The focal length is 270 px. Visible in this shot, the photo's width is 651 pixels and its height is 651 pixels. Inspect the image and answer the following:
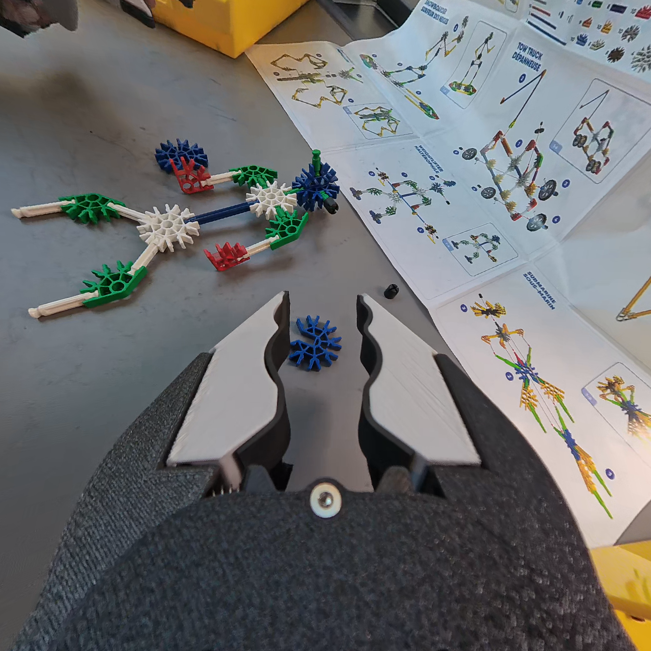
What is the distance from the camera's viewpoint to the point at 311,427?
0.533 feet

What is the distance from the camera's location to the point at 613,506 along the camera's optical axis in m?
0.18

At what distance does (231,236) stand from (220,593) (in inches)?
8.02

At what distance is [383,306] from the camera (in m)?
0.21

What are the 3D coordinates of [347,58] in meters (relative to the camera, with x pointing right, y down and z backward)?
(0.028, -0.345, -0.353)

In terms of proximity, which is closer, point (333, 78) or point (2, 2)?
point (2, 2)

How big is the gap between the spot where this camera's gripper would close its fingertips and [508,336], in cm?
17.0

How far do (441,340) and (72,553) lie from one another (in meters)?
0.21

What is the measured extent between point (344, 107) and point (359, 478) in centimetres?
36.8

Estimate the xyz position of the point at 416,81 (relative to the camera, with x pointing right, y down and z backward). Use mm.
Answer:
(118, -317, -355)

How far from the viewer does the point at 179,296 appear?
17.7cm

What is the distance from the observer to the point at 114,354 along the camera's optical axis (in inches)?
6.09

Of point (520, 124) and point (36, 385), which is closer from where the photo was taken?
point (36, 385)

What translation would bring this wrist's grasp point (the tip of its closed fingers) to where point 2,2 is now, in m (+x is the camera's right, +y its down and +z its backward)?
(-0.229, -0.214, -0.041)

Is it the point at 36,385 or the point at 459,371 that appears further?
the point at 36,385

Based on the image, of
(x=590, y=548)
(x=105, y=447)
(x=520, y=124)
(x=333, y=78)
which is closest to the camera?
(x=105, y=447)

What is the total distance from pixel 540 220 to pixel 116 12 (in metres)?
0.49

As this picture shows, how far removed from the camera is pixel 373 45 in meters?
0.38

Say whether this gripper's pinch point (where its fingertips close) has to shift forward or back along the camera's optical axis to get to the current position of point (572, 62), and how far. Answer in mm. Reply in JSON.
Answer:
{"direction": "forward", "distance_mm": 78}

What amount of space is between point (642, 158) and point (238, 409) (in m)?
0.33

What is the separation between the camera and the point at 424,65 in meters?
0.36

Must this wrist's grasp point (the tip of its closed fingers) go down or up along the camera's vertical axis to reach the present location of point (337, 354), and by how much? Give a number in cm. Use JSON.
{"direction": "down", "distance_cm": 3.4}

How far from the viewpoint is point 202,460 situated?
0.205 ft

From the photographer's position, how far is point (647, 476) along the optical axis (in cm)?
19.6

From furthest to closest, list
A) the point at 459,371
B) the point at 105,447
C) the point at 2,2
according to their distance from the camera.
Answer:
1. the point at 2,2
2. the point at 105,447
3. the point at 459,371

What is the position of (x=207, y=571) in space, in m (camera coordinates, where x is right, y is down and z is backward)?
(-0.019, 0.039, -0.043)

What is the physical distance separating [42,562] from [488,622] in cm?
17.2
